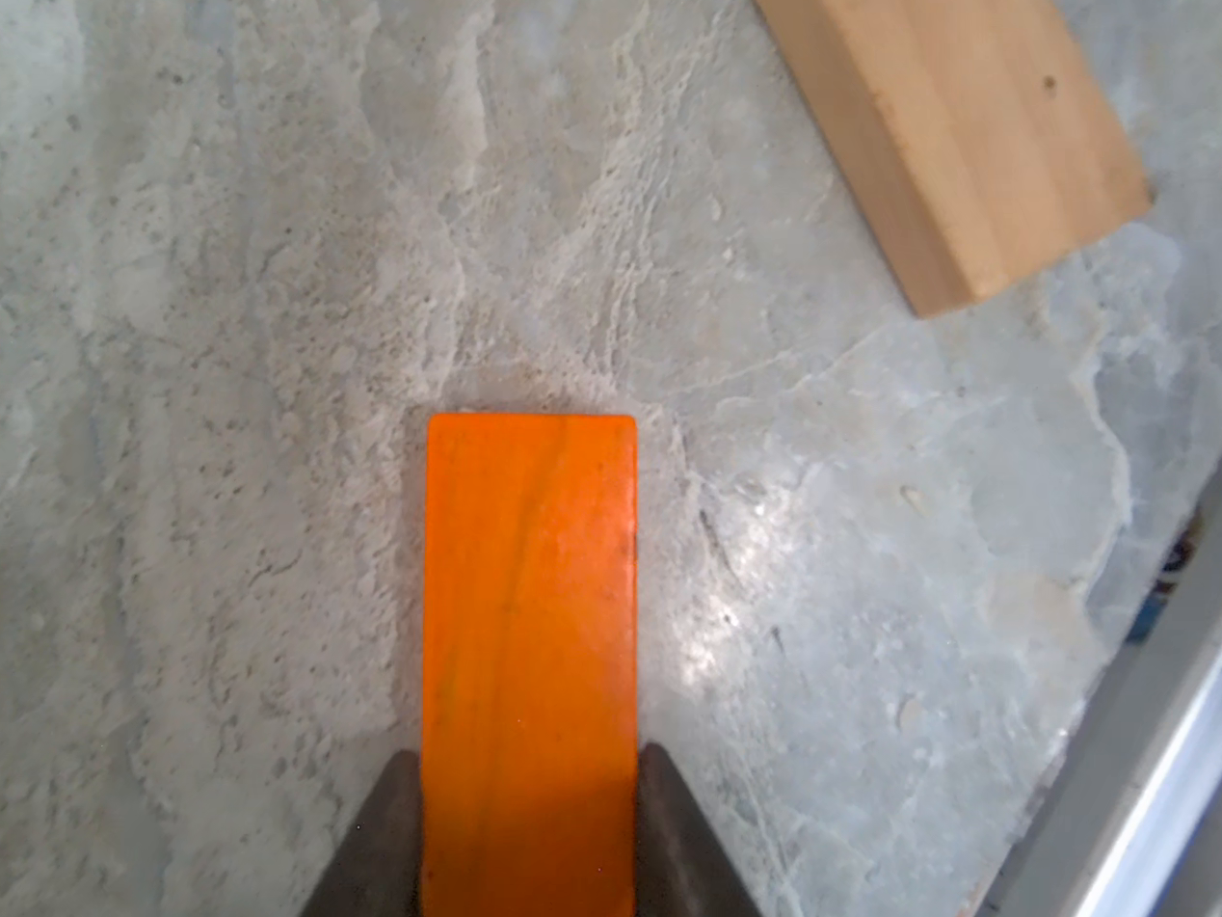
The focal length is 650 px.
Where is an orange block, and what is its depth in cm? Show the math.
Pixel: (527, 637)
Endpoints: (424, 683), (635, 683)
Size in pixels = 635 - 424 = 211 px
True size: about 2.8 cm
Depth = focal length * true size / size in pixels = 650 * 2.8 / 211 = 8.6 cm
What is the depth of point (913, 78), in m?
0.094
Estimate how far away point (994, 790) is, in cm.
10.1
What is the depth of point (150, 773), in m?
0.097
